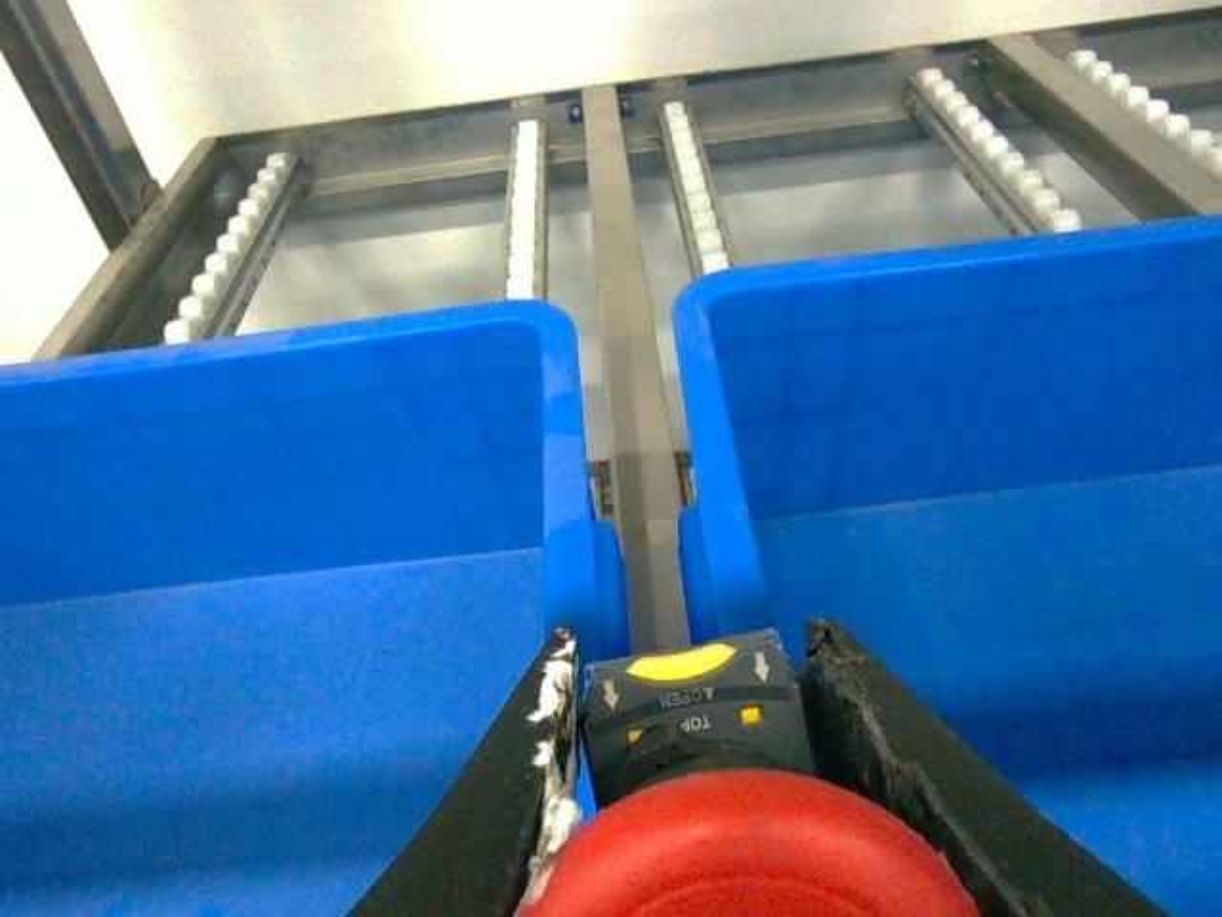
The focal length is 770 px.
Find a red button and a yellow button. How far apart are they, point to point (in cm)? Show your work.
Red button: pixel (728, 841), depth ≈ 6.6 cm
Yellow button: pixel (680, 667), depth ≈ 9.9 cm
Difference in the image plane ≈ 0.7 cm
Depth difference = 9.9 − 6.6 = 3.3 cm
Distance = √(difference in the image plane² + depth difference²) = √(0.7² + 3.3²) = 3.4 cm
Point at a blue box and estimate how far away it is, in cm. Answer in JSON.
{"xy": [957, 447], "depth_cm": 39.9}
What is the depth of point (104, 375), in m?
0.330
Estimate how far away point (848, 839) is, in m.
0.080
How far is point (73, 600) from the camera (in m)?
0.441
